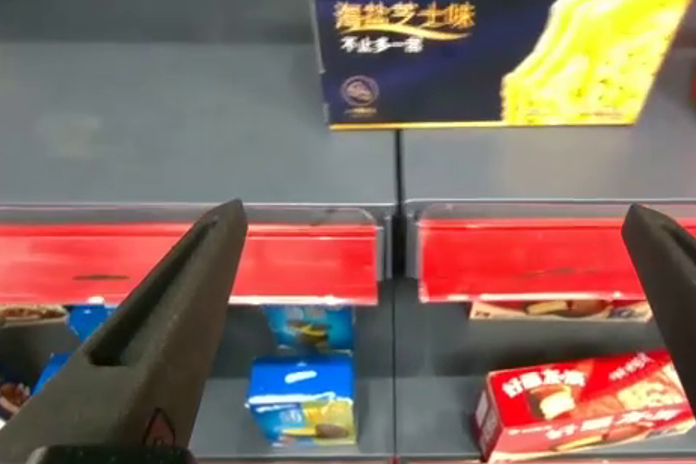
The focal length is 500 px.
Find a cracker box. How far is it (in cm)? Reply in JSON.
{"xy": [467, 44], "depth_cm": 22.2}
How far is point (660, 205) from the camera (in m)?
0.223
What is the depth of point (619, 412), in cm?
47.1
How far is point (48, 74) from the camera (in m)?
0.283
